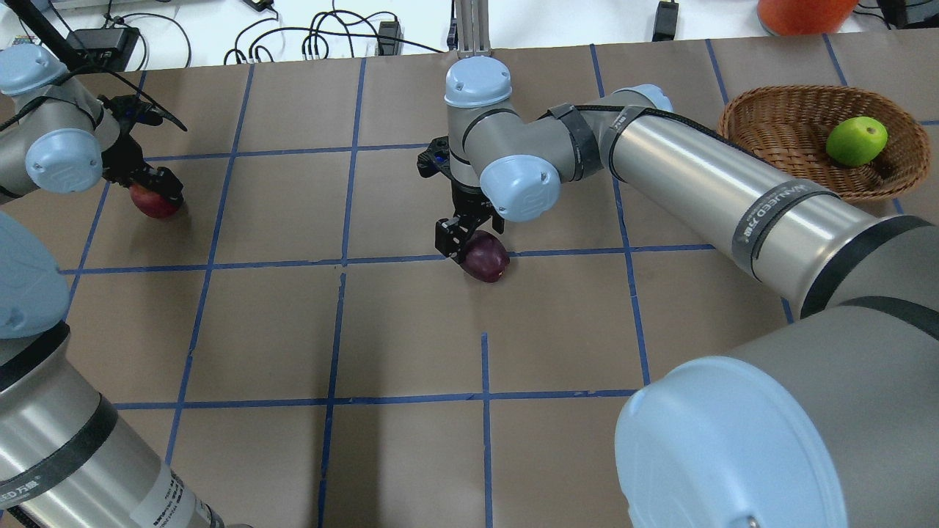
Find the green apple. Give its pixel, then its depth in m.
(859, 140), 0.844 m
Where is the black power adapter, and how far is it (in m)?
(666, 17), 1.170 m
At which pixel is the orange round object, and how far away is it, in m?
(789, 17), 1.097 m
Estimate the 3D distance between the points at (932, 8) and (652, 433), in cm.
134.5
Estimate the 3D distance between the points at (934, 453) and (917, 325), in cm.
5.9
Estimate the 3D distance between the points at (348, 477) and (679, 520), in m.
0.614
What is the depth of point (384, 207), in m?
0.940
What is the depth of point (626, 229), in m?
0.896
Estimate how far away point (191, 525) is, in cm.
44.6
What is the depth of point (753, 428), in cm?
21.0
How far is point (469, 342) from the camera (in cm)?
82.5
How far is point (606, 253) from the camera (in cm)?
87.0
